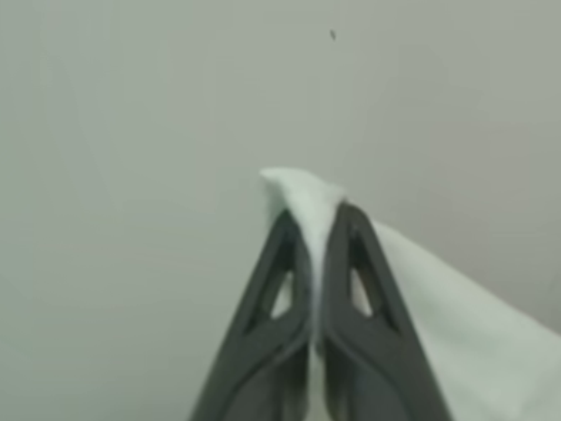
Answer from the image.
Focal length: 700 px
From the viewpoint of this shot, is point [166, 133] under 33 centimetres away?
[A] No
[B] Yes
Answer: [A]
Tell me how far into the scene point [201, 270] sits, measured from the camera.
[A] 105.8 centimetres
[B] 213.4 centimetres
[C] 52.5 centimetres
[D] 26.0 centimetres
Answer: [C]
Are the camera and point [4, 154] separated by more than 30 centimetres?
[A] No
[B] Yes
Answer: [B]
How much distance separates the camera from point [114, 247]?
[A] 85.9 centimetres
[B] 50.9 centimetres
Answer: [B]
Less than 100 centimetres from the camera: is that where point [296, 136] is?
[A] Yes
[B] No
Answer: [A]
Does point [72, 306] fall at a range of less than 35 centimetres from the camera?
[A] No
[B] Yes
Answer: [A]
